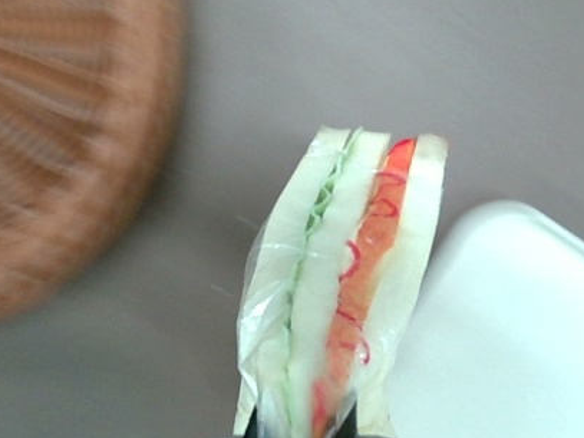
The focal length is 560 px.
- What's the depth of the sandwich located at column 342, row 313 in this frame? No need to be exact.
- Approx. 14 cm.
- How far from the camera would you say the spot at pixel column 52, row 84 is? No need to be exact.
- Approx. 30 cm.
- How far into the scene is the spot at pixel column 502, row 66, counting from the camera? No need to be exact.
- Approx. 30 cm.
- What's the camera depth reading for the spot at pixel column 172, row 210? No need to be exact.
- Approx. 32 cm.
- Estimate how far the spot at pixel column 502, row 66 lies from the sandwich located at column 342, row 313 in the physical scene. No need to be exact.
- Approx. 22 cm.
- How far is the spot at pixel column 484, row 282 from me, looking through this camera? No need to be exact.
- Approx. 32 cm.
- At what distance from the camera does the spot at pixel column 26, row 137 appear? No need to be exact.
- Approx. 30 cm.
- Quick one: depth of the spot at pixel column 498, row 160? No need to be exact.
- Approx. 31 cm.
